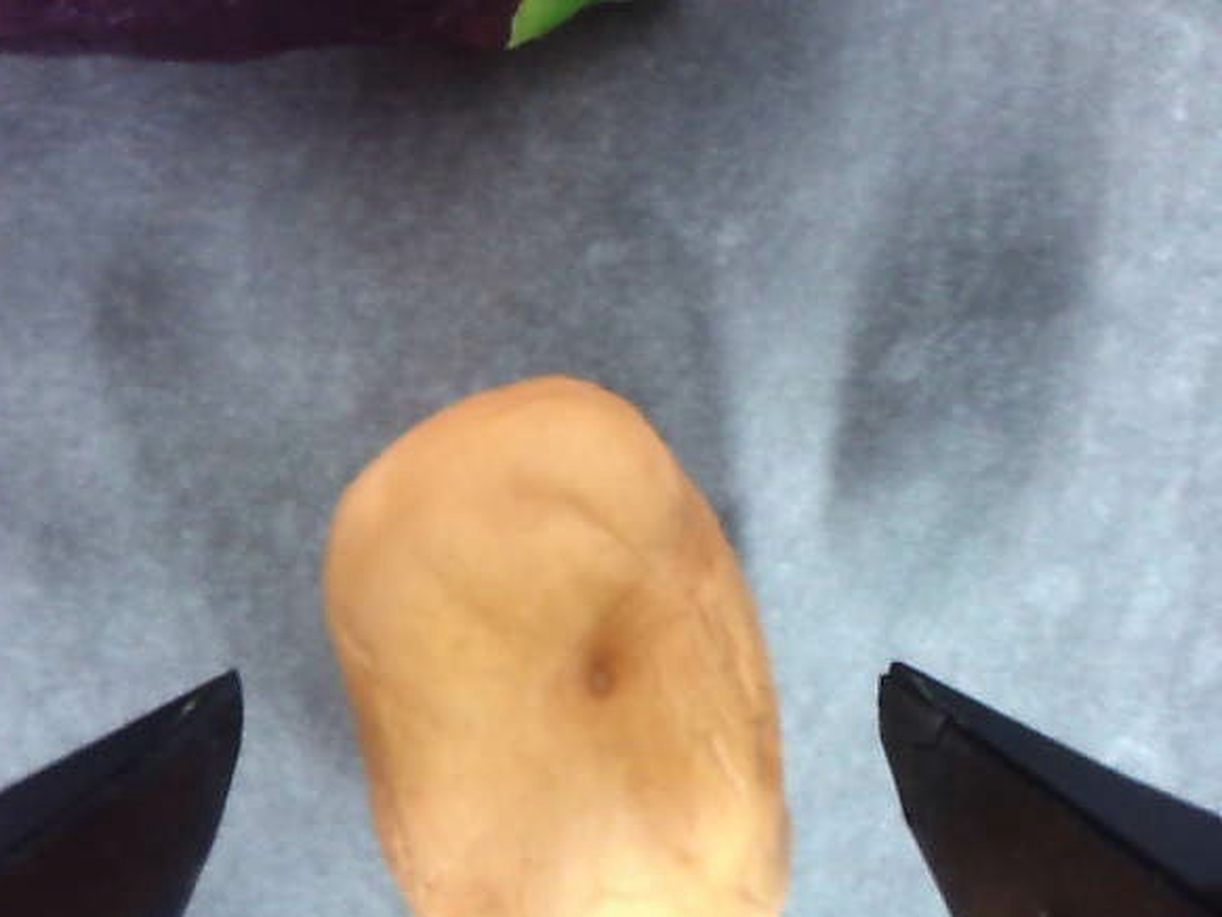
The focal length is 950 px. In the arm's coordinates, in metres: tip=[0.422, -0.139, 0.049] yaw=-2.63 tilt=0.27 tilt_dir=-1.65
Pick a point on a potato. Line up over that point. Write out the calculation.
Potato: at (564, 682)
Going straight down, the gripper lands at: (564, 700)
Gap right in the picture ≈ -0.003 m
Gap up in the picture ≈ 0.010 m
Picture right, in the arm's axes = (cos(yaw), sin(yaw)) = (cos(-2.63), sin(-2.63)) = (-0.872, -0.490)
Picture up, in the arm's axes = (-sin(yaw), cos(yaw)) = (0.490, -0.872)
Move = gap right · picture right + gap up · picture up = -0.003 · (-0.872, -0.490) + 0.010 · (0.490, -0.872) = (0.008, -0.007) m
New position = tip + move = (0.422, -0.139) + (0.008, -0.007) = (0.430, -0.146) m
Length of the move = √(0.008² + (-0.007)²) = 0.011 m
Lined up to begin with (within 0.02 m)? 0.011 < 0.02, so yes
